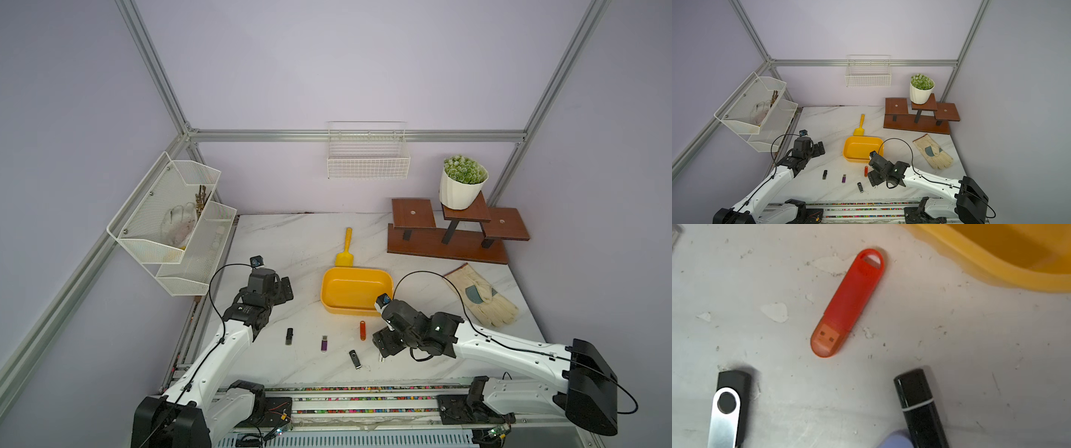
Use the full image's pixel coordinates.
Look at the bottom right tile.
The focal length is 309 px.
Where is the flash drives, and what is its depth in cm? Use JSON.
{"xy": [850, 300], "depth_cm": 17.4}
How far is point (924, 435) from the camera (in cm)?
16.5
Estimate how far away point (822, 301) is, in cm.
18.4
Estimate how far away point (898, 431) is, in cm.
17.7
